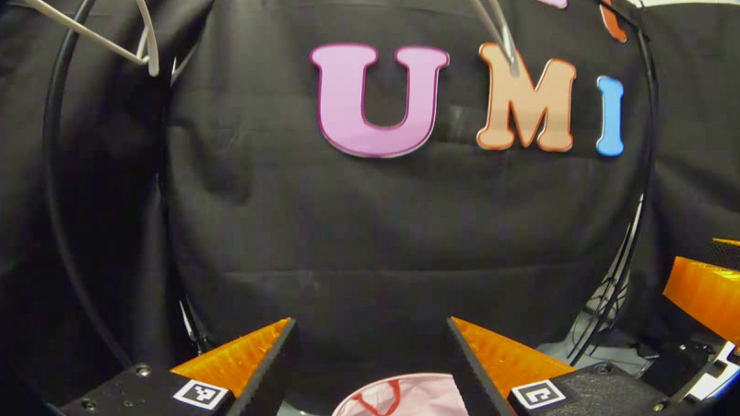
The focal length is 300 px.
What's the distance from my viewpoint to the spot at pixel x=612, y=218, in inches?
27.2 inches

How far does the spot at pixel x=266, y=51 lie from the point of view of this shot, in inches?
20.5 inches

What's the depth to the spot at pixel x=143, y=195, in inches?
18.5 inches

